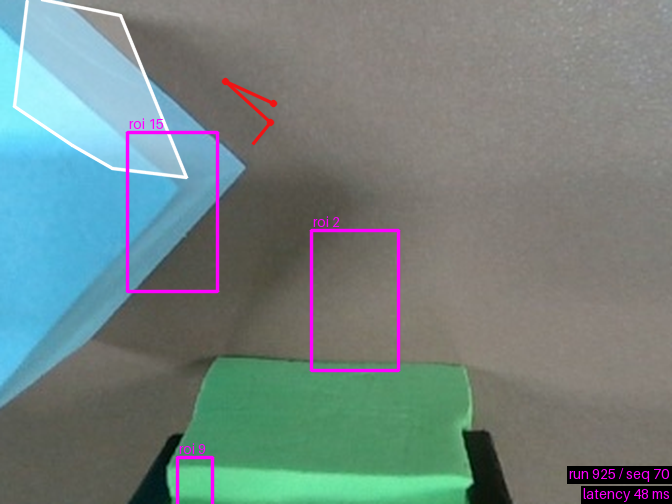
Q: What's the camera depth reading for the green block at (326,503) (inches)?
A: 5
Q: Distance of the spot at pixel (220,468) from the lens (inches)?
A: 5
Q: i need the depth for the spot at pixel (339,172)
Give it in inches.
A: 7
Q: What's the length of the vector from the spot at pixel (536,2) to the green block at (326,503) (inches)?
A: 5
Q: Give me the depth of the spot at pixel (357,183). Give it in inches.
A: 7
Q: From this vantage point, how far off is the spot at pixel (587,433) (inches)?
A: 7
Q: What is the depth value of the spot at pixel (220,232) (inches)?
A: 7
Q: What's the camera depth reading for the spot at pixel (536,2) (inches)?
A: 7
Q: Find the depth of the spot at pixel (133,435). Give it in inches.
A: 8
